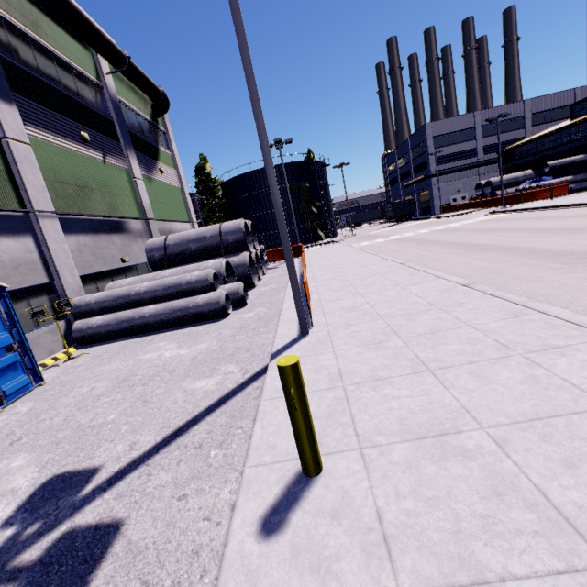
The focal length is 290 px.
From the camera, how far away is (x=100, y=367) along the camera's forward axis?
8.05m

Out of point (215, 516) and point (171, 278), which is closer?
point (215, 516)

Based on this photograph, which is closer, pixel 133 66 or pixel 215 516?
pixel 215 516

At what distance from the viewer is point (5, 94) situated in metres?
10.3

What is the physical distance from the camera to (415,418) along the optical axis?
131 inches

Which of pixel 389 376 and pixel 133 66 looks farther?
pixel 133 66

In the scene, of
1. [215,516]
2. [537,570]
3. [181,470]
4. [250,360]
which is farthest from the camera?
[250,360]

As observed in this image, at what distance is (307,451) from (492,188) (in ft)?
158

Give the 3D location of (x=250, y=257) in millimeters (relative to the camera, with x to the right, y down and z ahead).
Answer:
(-2393, -2033, 16469)

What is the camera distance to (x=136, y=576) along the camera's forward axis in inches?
95.7

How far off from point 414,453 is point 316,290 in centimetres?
841

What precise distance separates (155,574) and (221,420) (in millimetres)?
1990

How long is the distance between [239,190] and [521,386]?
45.7 m

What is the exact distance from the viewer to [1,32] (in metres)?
11.1

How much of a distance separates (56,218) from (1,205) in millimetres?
1851

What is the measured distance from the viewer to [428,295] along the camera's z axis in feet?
24.8

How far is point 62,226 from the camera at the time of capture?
1193 cm

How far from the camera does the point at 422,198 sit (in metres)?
57.2

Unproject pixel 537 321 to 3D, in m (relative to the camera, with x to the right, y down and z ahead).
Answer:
(4.12, 0.47, 4.96)

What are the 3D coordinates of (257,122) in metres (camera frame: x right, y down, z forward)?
(-0.71, -3.36, 5.77)

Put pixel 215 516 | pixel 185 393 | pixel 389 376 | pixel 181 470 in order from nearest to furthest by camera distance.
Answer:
pixel 215 516, pixel 181 470, pixel 389 376, pixel 185 393

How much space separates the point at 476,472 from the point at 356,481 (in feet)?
3.38

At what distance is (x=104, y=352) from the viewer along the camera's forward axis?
9445mm
